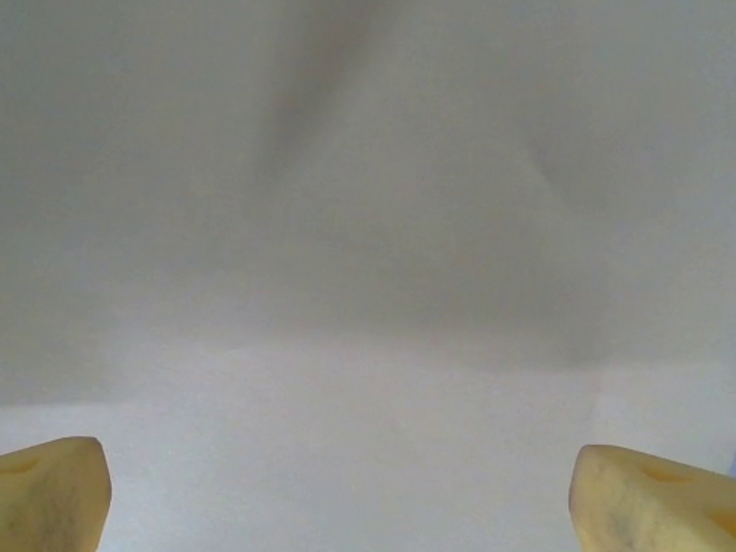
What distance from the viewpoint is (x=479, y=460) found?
0.392 ft

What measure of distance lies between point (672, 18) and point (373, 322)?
0.226 ft

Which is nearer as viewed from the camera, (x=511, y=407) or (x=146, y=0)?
(x=146, y=0)

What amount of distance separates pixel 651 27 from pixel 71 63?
9.0cm

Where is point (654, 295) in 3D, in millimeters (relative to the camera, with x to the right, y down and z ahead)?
(53, 4, 110)

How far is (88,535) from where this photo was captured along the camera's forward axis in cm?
8.7

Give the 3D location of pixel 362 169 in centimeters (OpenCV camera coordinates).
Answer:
(-0.1, -1.7, 9.5)

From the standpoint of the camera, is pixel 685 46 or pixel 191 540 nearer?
pixel 685 46

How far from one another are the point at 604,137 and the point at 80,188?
87 mm

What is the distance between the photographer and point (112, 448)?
4.29 inches

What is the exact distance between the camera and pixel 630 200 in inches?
4.02

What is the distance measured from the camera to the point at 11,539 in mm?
66

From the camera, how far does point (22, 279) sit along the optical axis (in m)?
0.095

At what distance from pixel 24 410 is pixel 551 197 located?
0.103m

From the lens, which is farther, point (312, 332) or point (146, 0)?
point (312, 332)

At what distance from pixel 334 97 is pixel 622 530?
7.5 centimetres

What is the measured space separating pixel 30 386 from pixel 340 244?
63 millimetres

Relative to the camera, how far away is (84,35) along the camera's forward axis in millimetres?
82

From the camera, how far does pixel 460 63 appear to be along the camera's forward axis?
90 millimetres

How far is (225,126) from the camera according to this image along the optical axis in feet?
0.294

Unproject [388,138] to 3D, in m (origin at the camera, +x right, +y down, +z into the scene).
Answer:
(0.003, -0.022, 0.093)
